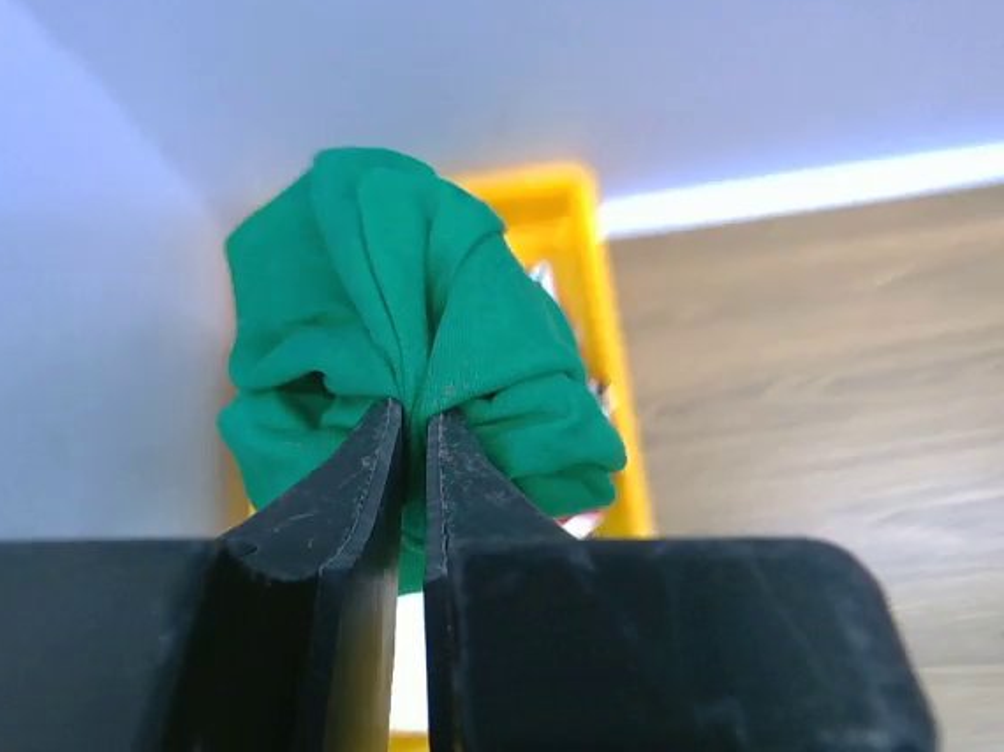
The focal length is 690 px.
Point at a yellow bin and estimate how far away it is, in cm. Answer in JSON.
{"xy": [559, 199], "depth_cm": 50.8}
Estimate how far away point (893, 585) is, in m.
0.45
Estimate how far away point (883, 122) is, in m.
0.48
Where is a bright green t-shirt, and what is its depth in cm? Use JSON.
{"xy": [407, 296], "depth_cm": 13.2}
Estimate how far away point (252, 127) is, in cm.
42.9
